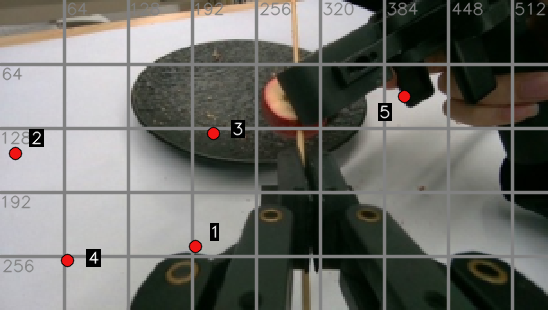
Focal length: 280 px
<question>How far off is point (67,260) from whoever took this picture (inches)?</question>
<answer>Close to 6.0 in.</answer>
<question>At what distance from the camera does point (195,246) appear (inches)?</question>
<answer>Close to 6.5 in.</answer>
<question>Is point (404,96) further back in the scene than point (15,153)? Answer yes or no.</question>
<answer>no</answer>
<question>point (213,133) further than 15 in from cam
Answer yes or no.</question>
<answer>no</answer>
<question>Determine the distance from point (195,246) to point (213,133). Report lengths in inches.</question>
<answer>About 3.6 in.</answer>
